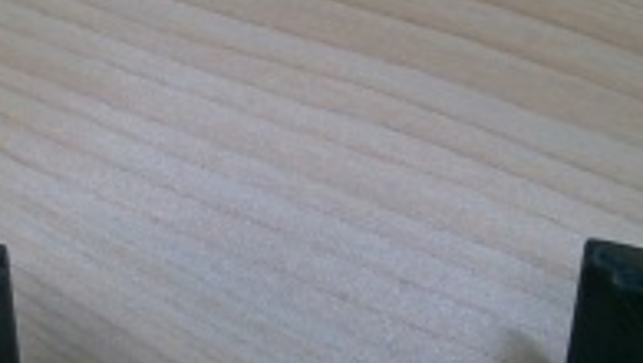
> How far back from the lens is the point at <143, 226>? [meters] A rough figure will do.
0.11 m
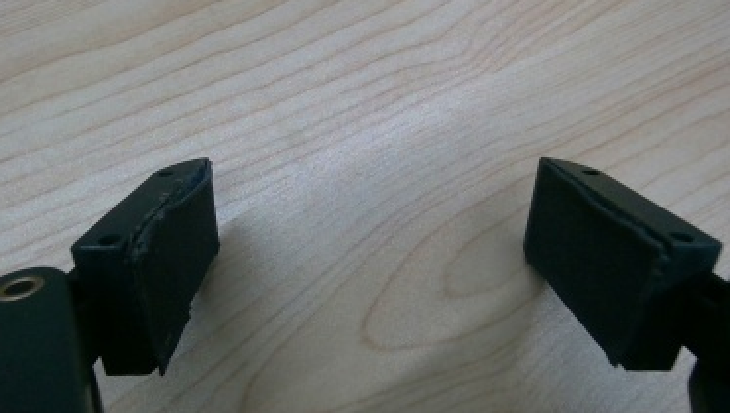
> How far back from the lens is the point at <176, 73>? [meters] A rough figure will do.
0.12 m
